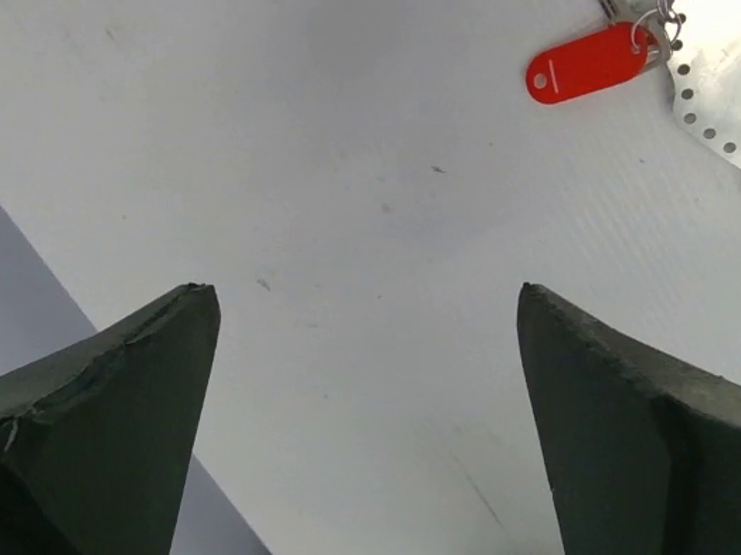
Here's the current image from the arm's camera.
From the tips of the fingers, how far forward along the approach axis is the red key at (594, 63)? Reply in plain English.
The remaining forward travel before the fingers are even with the red key at (594, 63) is 5.0 inches.
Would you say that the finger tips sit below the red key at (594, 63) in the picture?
Yes.
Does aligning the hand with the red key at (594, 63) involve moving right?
yes
